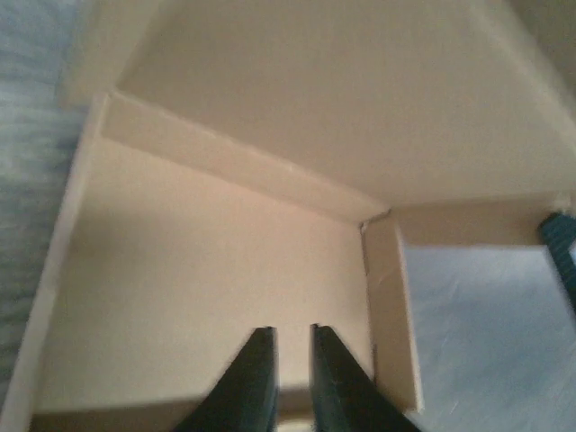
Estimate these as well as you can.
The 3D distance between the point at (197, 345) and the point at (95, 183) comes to 3.5 inches.
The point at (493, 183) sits 6.8 inches from the camera.
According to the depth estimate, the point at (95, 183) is 6.3 inches from the camera.
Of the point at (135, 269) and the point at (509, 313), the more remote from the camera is the point at (509, 313).
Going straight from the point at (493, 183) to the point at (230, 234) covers 5.4 inches.
